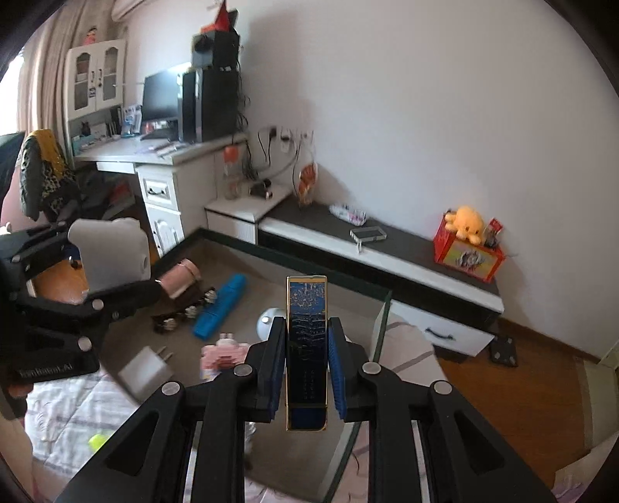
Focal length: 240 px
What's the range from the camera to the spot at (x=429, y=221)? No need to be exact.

1044 millimeters.

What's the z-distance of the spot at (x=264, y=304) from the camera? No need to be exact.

Around 290 millimeters.

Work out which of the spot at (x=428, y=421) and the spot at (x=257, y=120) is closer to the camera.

The spot at (x=428, y=421), it seems.

